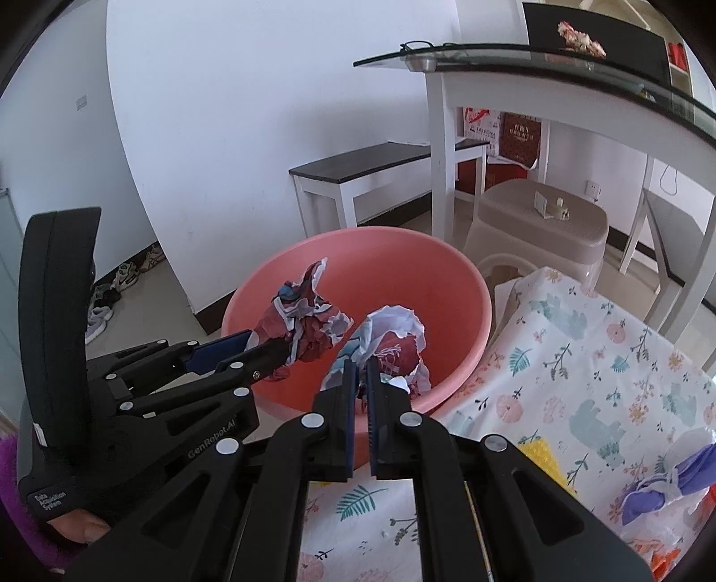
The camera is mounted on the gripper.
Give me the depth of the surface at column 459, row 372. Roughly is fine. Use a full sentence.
The camera is separated from the surface at column 459, row 372 by 15 cm.
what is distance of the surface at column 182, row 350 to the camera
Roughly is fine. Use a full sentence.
The z-distance from the camera to the surface at column 182, row 350 is 15 cm.
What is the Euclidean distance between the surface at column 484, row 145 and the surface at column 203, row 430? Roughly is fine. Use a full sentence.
Between the surface at column 484, row 145 and the surface at column 203, row 430, the distance is 142 cm.
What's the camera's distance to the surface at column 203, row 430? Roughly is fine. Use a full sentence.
The camera sees the surface at column 203, row 430 at a depth of 8 cm.
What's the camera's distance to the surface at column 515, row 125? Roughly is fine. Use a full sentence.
Measured from the camera, the surface at column 515, row 125 is 111 cm away.
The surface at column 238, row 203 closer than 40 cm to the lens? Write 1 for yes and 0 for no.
0
